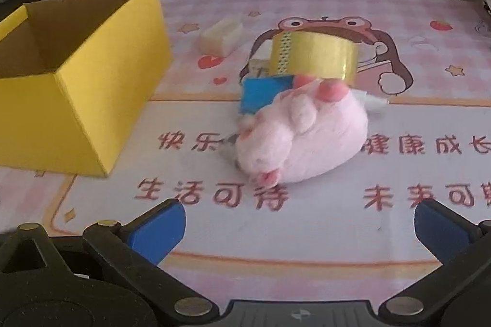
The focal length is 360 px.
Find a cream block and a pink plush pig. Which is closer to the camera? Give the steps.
Cream block: pixel (221, 34), depth ≈ 46.2 cm
Pink plush pig: pixel (306, 133), depth ≈ 27.0 cm
Compare the depths: 27.0 < 46.2
Closer to the camera: pink plush pig
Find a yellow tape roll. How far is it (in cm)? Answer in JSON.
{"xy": [315, 56], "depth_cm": 33.1}
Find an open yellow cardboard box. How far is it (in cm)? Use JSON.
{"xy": [55, 104], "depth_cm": 25.0}
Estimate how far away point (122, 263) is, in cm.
6.8
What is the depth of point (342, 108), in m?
0.266
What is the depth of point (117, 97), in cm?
32.7
